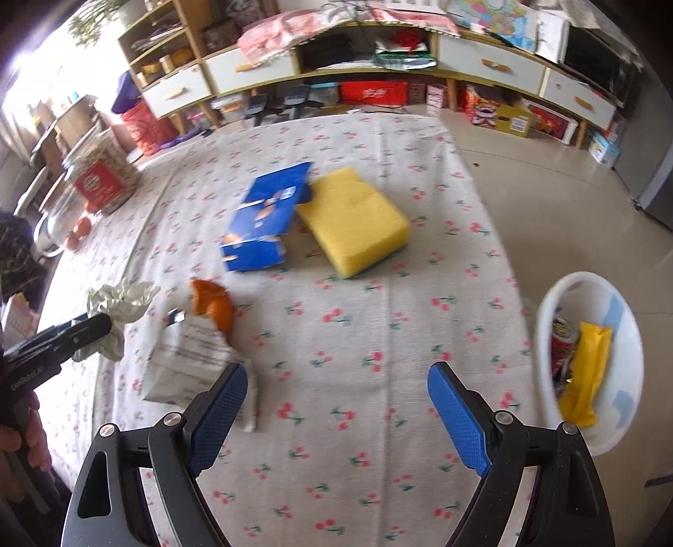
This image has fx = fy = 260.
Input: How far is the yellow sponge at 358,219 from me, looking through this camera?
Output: 181 millimetres
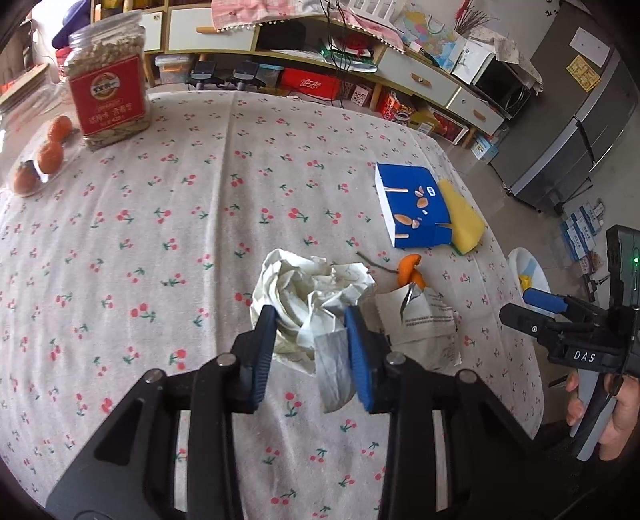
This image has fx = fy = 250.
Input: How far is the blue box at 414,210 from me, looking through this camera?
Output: 231 millimetres
